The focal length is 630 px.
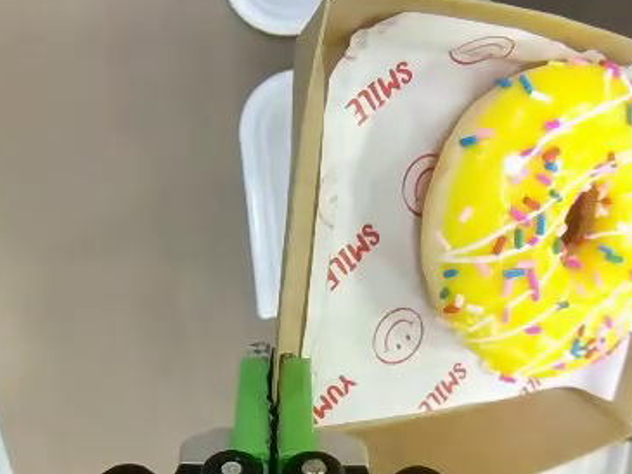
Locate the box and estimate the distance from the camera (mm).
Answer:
(312,220), 157 mm

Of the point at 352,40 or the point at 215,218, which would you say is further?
the point at 215,218

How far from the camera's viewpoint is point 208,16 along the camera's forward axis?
1.433 ft

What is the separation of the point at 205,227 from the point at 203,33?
146 millimetres

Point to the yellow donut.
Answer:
(553, 217)

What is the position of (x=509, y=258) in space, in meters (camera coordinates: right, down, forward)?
(0.053, 0.006, 0.166)

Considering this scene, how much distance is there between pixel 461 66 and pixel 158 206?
13.45 inches

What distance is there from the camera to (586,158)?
168 millimetres

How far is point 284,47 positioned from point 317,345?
32.2cm

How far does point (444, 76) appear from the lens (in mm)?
163

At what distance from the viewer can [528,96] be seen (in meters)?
0.16

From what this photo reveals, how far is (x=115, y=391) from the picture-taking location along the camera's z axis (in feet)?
1.63

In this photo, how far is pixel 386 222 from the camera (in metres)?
0.17

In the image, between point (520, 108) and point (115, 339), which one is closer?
point (520, 108)

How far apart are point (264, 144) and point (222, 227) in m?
0.07

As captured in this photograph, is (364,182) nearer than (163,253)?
Yes

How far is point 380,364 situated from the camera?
0.19m

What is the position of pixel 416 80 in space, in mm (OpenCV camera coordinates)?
(27, -41, 160)

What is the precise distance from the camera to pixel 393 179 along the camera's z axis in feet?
0.55
